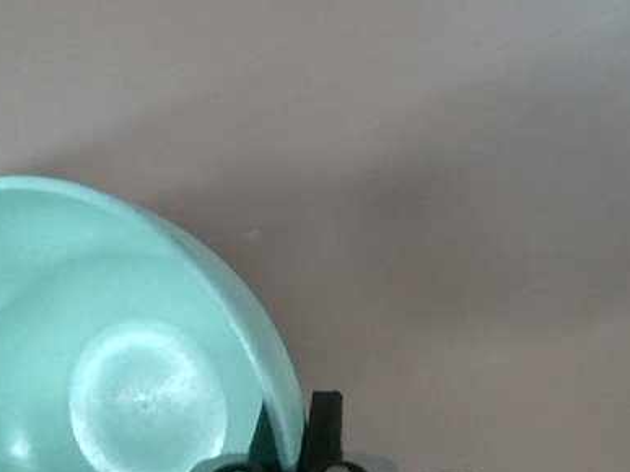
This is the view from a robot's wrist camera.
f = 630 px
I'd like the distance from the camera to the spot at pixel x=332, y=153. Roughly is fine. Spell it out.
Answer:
thirty-three centimetres
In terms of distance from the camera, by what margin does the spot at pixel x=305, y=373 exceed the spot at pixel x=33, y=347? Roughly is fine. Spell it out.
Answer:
sixteen centimetres
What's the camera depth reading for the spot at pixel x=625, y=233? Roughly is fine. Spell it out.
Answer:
thirty-one centimetres
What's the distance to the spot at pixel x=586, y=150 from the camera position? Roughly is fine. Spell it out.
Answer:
thirty-one centimetres
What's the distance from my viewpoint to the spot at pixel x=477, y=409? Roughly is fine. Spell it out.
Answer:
thirty-four centimetres
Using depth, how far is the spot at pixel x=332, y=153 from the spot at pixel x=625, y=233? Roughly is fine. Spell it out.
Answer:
fifteen centimetres
